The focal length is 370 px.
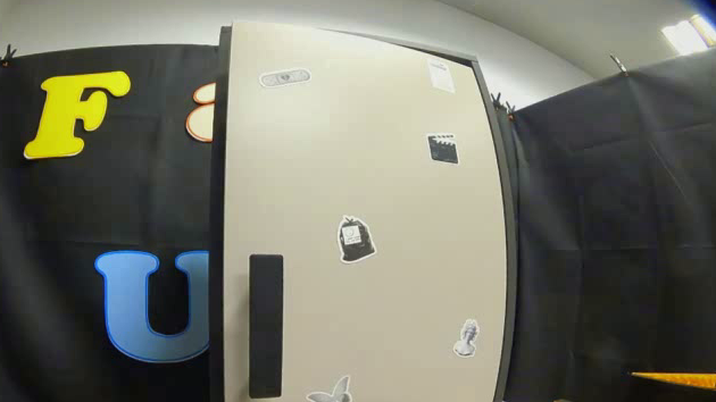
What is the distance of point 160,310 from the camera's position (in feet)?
2.264

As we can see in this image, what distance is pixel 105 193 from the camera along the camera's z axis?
720 millimetres

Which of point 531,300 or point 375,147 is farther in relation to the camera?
point 531,300

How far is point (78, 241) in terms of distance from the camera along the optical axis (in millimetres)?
659

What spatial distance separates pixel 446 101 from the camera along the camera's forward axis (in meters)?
0.488

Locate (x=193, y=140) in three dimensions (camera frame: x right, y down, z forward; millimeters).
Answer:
(-411, -195, 869)

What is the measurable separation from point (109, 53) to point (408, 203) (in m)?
1.031

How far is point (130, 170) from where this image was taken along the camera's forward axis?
2.512ft

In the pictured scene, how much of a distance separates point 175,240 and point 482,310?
67.4 centimetres

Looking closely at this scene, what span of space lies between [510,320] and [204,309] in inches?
25.11

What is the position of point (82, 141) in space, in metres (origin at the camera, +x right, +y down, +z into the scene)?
(-0.676, -0.216, 0.729)

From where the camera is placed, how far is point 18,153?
644mm

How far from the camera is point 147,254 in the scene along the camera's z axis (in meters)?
0.715

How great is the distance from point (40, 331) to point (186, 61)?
0.955 metres

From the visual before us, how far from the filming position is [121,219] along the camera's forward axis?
2.361ft

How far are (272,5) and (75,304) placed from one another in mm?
1286

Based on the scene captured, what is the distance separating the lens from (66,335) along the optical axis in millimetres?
581

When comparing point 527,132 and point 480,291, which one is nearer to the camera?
point 480,291

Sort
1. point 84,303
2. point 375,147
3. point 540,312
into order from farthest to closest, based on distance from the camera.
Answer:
1. point 540,312
2. point 84,303
3. point 375,147

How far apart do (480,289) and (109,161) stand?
85.8cm

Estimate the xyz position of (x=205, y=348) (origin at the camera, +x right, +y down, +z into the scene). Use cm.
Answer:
(-33.6, 37.5, 70.0)

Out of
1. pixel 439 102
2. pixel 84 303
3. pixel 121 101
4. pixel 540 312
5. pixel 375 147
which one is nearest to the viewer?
pixel 375 147

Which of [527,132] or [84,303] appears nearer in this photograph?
[84,303]
